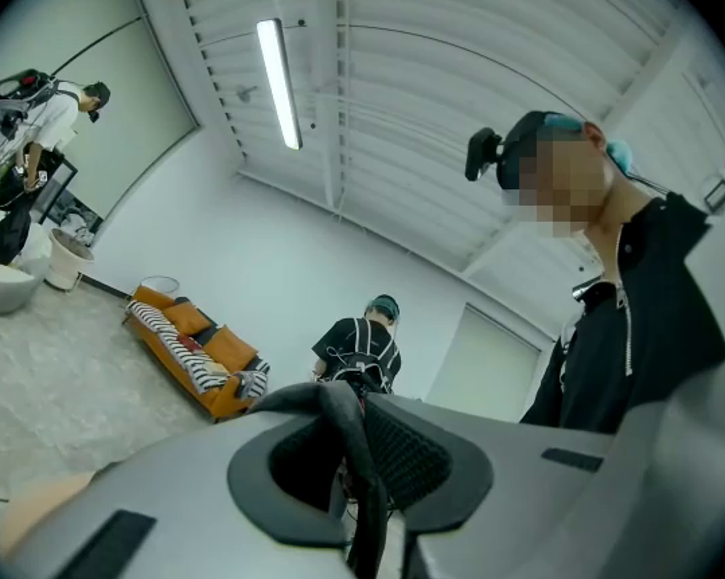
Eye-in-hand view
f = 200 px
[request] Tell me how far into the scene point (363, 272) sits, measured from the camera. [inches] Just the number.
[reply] 94.4
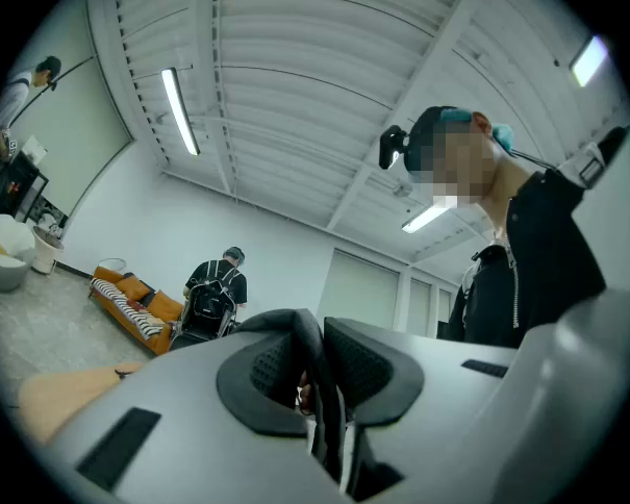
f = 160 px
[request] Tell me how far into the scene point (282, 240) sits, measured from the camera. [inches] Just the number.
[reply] 100.1
